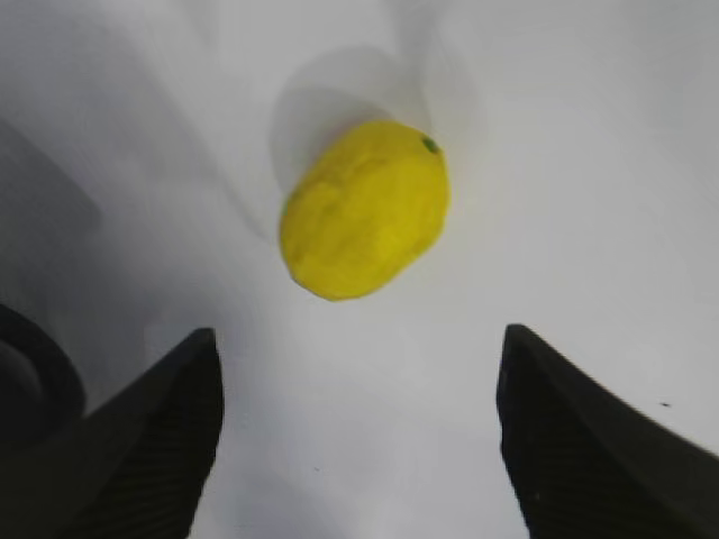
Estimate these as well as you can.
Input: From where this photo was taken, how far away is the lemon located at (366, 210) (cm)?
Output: 16.6
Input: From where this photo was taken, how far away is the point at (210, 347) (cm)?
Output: 11.0
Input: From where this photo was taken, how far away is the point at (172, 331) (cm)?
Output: 26.0
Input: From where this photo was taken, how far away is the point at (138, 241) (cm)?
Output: 24.5
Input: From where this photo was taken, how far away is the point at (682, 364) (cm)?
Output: 20.3
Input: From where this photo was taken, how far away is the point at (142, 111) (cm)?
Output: 22.0
